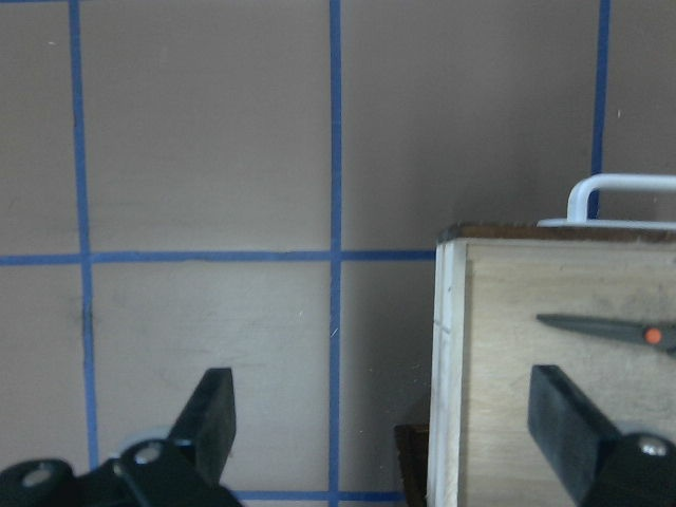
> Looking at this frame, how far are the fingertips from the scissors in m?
About 0.276 metres.
